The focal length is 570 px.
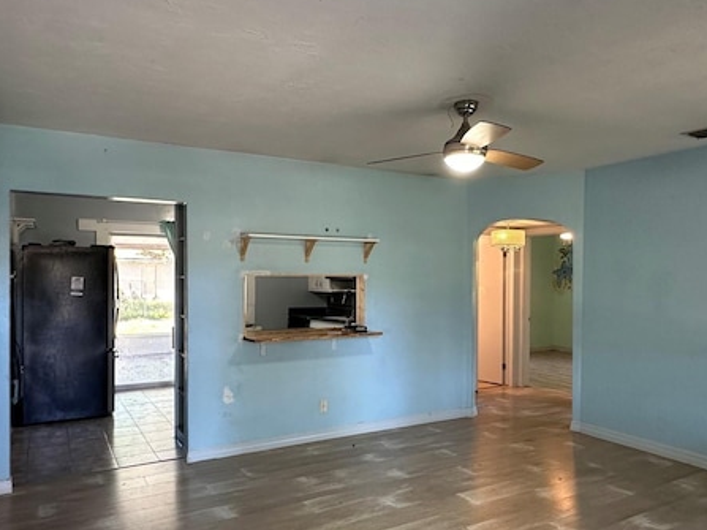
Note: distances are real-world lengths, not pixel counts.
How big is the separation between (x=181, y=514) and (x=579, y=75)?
3448mm

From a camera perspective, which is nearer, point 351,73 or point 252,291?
point 351,73

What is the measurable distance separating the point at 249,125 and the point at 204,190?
0.95 m

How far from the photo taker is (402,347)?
571cm

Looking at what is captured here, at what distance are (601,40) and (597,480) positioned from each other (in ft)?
10.3

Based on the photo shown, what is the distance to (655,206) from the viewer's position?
16.1ft

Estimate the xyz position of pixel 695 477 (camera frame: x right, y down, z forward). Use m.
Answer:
(2.58, 1.60, 4.27)

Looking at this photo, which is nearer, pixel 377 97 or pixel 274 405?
pixel 377 97

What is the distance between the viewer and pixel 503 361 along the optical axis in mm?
8017

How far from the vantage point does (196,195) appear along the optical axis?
15.1ft

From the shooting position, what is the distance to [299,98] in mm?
3327

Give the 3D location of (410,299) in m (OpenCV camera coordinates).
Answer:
(0.58, 0.36, 5.78)

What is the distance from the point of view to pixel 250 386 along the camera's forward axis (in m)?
4.82

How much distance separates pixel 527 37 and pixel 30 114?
10.1ft

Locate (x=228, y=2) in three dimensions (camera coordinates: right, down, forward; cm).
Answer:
(-48, -100, 218)

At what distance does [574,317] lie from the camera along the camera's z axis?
558 centimetres

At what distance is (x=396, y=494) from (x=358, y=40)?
2925mm

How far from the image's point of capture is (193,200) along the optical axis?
4.59m

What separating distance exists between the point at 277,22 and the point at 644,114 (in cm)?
252

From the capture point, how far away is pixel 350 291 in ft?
17.8

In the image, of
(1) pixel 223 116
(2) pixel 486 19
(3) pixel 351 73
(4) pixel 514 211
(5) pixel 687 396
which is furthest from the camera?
(4) pixel 514 211

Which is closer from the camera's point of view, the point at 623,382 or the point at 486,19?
the point at 486,19

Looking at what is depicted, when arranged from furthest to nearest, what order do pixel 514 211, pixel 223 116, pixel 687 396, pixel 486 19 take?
1. pixel 514 211
2. pixel 687 396
3. pixel 223 116
4. pixel 486 19
